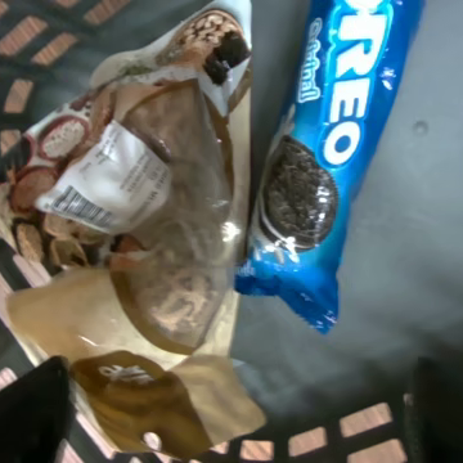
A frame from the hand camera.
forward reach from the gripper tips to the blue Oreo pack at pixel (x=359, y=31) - 10.1 centimeters.
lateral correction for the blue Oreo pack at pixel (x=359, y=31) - Right.
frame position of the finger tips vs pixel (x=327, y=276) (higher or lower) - Lower.
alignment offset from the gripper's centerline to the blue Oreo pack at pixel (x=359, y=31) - Right 4.7 centimeters; up 7.2 centimeters.
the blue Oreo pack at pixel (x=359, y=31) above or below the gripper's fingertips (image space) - Above.
